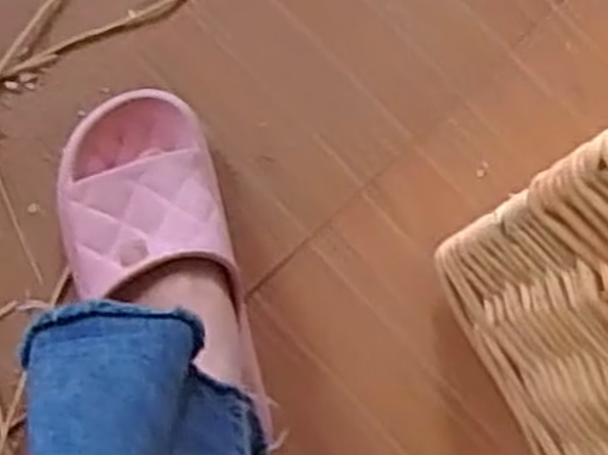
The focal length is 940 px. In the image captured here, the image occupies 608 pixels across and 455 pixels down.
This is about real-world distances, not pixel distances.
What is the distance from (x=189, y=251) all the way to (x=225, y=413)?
0.12 meters

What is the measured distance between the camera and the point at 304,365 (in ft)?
2.00

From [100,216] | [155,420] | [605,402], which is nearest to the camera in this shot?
[155,420]

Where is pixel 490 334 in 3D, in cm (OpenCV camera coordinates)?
(11.3, 6.5, 59.3)

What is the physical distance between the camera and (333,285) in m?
0.63

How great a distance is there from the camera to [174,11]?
25.93 inches

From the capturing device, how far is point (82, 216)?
569 mm

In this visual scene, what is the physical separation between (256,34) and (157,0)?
0.07 m

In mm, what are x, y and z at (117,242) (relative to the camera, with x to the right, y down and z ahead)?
(-110, 9, 552)

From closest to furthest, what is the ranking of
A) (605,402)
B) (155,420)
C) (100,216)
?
1. (155,420)
2. (605,402)
3. (100,216)

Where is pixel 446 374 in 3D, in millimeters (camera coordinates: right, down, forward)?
(91, 95, 627)

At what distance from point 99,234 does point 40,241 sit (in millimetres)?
74

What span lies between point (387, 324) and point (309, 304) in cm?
5.3

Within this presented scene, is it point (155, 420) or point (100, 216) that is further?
point (100, 216)

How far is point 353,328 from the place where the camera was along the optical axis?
2.050 feet

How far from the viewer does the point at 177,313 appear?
457 millimetres

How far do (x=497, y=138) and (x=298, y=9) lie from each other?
0.17 m

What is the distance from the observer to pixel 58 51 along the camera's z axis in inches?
25.16

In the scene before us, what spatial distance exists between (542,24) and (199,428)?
0.41m

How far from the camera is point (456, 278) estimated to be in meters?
0.60

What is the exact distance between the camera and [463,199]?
655 mm
